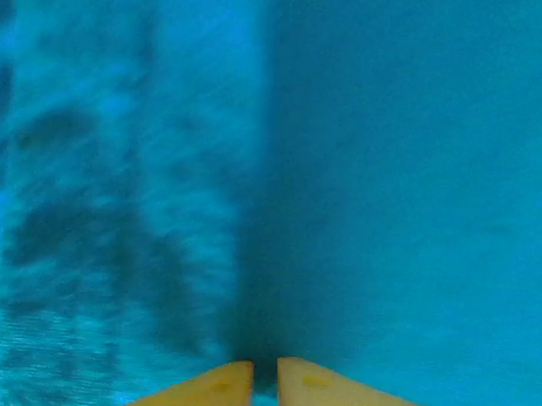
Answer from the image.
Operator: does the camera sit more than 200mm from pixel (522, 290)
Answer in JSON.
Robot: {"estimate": false}
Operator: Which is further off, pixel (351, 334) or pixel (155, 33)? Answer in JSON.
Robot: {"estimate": "pixel (351, 334)"}
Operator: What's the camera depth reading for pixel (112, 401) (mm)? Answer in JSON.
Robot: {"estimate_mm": 92}
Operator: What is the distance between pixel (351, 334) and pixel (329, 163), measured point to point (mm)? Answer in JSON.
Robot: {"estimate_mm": 39}
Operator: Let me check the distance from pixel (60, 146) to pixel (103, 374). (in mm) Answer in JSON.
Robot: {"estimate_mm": 47}
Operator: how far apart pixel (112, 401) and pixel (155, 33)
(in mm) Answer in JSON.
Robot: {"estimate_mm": 73}
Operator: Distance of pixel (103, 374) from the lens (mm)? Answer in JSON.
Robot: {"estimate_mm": 90}
